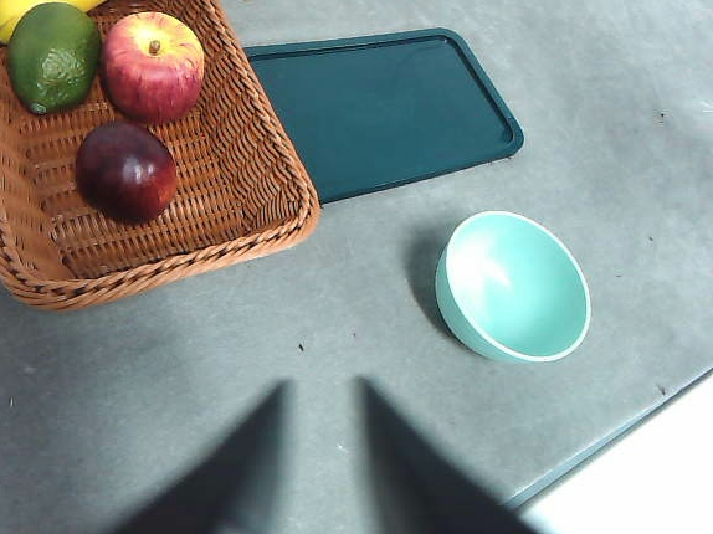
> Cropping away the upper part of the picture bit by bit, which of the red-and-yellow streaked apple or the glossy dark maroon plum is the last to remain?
The glossy dark maroon plum.
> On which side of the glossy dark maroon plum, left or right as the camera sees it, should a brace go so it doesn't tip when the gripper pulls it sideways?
Right.
